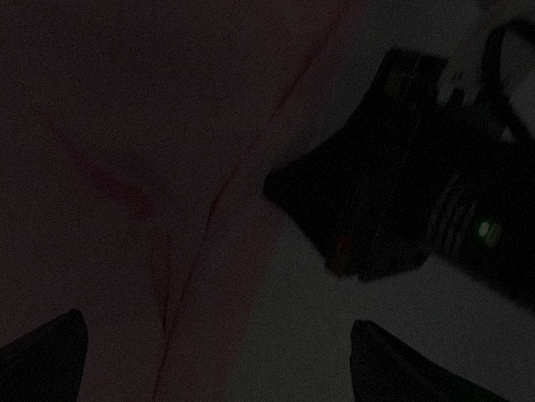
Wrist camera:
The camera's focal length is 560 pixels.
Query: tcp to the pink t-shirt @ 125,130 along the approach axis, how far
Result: 147 millimetres.
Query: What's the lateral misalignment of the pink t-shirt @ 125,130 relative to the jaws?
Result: 53 millimetres to the left.
